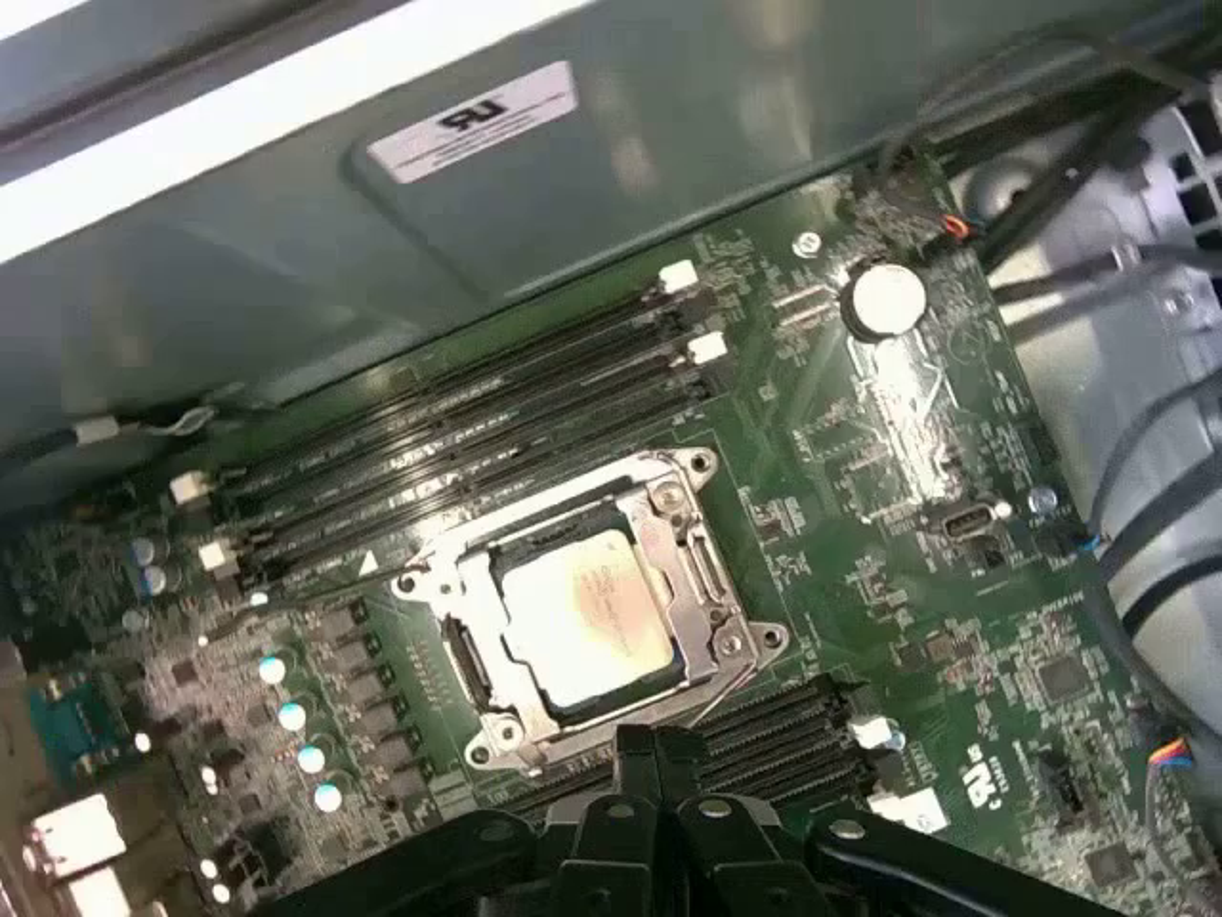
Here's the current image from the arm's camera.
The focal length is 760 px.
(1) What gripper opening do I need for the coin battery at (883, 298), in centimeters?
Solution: 2.3 cm
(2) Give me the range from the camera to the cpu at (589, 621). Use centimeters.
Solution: 21.9 cm
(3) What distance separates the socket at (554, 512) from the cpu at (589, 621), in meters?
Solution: 0.033 m
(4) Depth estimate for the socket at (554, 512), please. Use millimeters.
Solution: 224 mm
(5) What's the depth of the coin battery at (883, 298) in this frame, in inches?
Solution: 8.5 in
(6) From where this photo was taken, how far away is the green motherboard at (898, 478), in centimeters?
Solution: 22.3 cm
